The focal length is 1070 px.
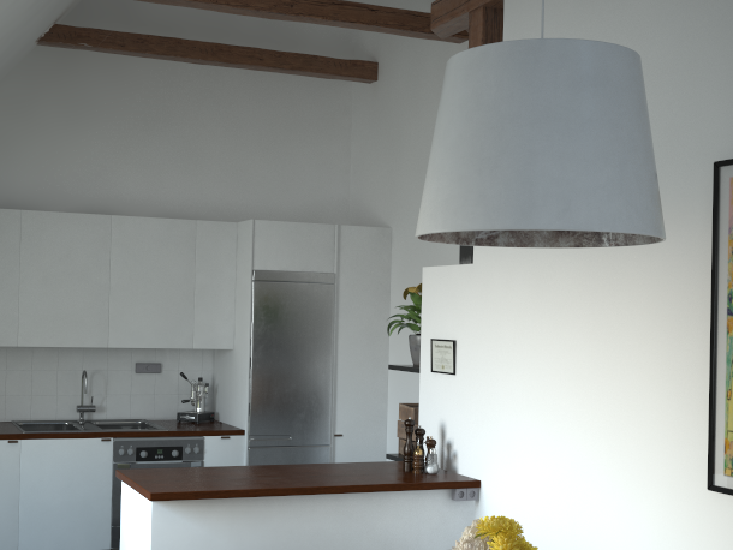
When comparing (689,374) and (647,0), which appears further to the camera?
(647,0)

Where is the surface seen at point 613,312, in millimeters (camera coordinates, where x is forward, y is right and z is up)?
(4458, 1012, -157)

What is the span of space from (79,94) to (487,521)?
547cm

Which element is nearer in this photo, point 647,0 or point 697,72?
point 697,72

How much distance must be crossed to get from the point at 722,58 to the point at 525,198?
5.24 feet

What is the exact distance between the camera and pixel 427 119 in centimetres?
734

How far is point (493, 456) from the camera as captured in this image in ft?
17.2

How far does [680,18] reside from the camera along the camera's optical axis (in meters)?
4.18

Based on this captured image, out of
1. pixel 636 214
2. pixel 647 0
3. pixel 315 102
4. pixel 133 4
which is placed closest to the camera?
pixel 636 214

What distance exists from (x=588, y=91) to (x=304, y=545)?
9.47 feet

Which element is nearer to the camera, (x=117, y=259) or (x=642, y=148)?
(x=642, y=148)

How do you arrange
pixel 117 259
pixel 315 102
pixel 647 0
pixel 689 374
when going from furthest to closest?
pixel 315 102
pixel 117 259
pixel 647 0
pixel 689 374

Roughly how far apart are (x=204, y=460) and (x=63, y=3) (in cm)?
308

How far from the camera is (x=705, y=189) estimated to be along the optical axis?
4.02 m

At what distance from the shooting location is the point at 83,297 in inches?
278

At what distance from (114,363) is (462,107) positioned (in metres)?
5.23

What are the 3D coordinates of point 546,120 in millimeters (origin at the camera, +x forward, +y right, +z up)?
(2806, 462, 398)

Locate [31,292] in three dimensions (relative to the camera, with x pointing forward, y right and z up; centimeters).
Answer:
(692, -221, -11)

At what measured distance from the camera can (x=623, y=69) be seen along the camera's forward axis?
2900 millimetres

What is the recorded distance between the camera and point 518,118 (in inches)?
111

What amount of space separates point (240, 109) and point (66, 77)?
51.8 inches

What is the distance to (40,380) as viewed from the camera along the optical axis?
7371 millimetres

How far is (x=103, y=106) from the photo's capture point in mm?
7620
